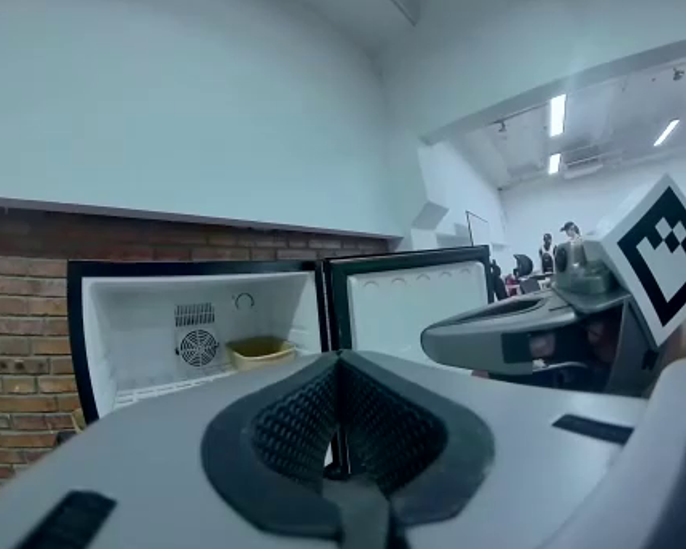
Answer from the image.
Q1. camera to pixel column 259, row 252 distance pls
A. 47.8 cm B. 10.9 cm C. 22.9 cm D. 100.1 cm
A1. D

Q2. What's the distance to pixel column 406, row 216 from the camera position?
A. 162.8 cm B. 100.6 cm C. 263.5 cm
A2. A

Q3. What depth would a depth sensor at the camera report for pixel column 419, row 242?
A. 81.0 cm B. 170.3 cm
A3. B

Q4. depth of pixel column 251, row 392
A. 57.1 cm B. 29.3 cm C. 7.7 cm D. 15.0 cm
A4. C

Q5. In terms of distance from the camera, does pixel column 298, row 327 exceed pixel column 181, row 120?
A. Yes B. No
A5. B

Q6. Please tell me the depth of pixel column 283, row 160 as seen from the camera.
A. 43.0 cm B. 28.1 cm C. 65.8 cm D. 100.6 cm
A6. D

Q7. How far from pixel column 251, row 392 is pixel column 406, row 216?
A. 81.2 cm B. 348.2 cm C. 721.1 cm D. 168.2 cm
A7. D

